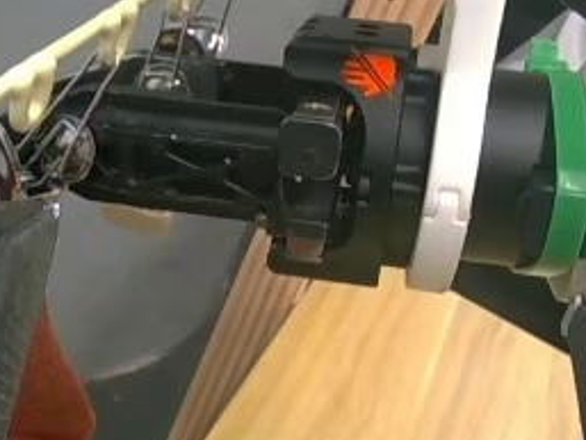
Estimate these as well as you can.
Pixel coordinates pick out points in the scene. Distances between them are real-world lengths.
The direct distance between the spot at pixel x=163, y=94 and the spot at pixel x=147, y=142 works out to 1.2 centimeters.
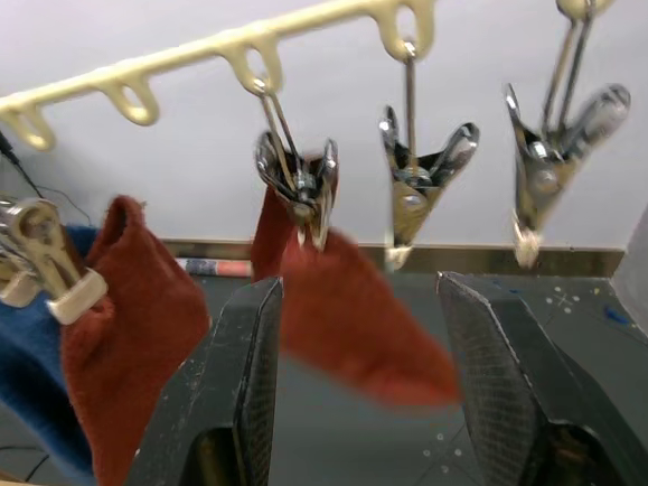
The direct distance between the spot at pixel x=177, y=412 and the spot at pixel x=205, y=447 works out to 0.7 centimeters.
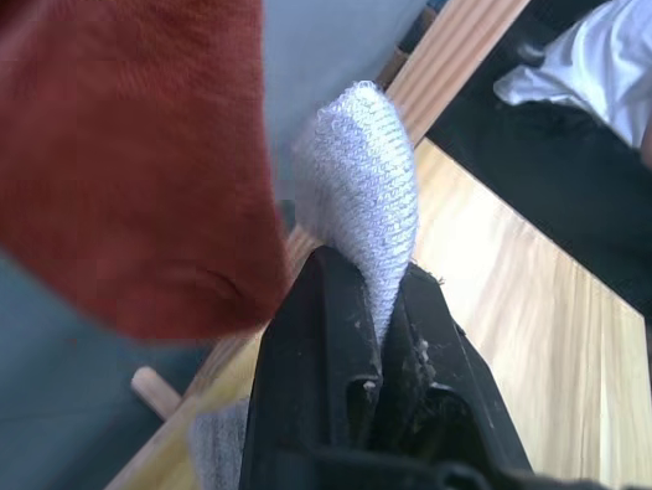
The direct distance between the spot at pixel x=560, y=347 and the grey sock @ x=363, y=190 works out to 34.8 centimeters.
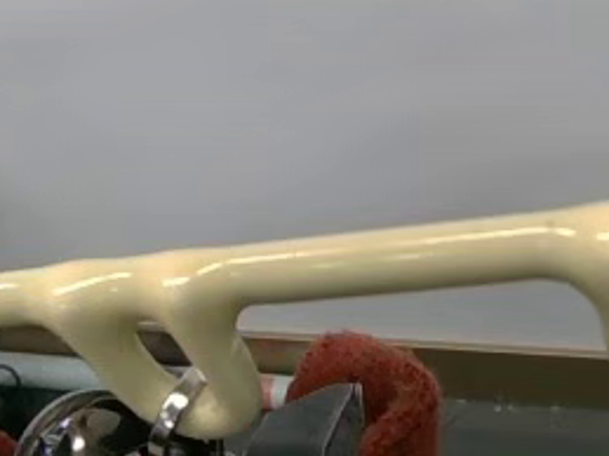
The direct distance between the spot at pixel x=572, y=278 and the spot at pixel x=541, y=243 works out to 0.5 centimeters.
